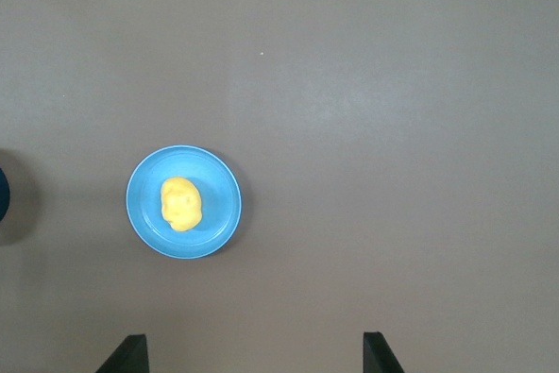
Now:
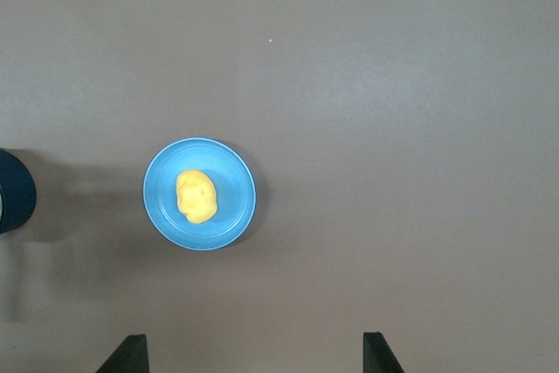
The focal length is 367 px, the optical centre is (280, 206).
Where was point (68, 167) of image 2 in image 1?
[46, 169]
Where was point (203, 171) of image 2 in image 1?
[189, 179]
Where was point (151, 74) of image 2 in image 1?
[140, 79]
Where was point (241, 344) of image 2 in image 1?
[219, 354]
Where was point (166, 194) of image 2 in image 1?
[150, 200]
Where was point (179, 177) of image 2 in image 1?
[165, 184]
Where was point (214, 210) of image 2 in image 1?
[199, 218]
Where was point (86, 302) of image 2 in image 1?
[58, 310]
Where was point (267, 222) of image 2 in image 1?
[251, 232]
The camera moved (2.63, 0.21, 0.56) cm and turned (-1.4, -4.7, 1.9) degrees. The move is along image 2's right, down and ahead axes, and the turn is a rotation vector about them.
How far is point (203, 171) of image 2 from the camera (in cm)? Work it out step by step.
Match in image 1: (189, 179)
Lens distortion: small
Corrected for the turn = (189, 179) rotated by (1.4, 4.7, -1.9) degrees = (219, 173)
Parallax in x = 219 - 203 = 16 px
Pixels from centre = 219 - 280 = -61 px
Depth = (focal length * move right - pixels from centre * move ahead) / parallax = (367 * 2.63 - (-61) * 0.56) / 16 = (965.21 - (-34.16)) / 16 = 999.37 / 16 = 62.5 cm
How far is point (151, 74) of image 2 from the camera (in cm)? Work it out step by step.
Match in image 1: (140, 79)
Lens distortion: small
Corrected for the turn = (140, 79) rotated by (1.4, 4.7, -1.9) degrees = (168, 77)
Parallax in x = 168 - 151 = 17 px
Pixels from centre = 168 - 280 = -112 px
Depth = (focal length * move right - pixels from centre * move ahead) / parallax = (367 * 2.63 - (-112) * 0.56) / 17 = (965.21 - (-62.72)) / 17 = 1027.93 / 17 = 60.5 cm
